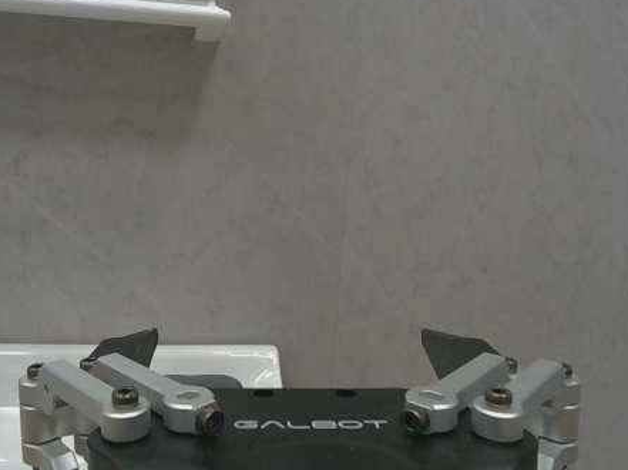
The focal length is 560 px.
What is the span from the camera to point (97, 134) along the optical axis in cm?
61.9

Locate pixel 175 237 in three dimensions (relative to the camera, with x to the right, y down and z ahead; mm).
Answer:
(-168, 3, 666)

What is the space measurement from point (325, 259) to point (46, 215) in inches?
13.54

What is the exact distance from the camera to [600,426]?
34.69 inches

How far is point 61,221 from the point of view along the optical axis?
0.630m

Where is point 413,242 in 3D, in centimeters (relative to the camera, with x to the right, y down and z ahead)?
(12.9, 1.0, 74.6)

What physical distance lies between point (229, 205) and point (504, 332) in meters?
0.427

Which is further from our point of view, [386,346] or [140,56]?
[386,346]

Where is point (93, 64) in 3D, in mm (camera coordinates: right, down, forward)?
(-250, -193, 602)

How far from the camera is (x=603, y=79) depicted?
76.8 cm

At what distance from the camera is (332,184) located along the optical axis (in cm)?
70.2

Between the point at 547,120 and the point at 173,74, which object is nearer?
the point at 173,74

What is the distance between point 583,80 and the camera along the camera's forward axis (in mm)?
761

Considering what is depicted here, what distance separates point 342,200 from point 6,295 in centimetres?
42.4

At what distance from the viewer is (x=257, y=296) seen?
0.707 m

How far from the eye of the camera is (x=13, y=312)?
0.638 metres

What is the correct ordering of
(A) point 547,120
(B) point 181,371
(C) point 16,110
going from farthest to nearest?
(A) point 547,120 > (B) point 181,371 > (C) point 16,110

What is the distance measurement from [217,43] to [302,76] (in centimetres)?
10.8

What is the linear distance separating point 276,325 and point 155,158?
0.854ft

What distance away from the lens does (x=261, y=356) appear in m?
0.693

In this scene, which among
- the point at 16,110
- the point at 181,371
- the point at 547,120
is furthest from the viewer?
the point at 547,120

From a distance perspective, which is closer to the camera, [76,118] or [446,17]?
[76,118]

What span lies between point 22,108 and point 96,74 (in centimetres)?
9.2
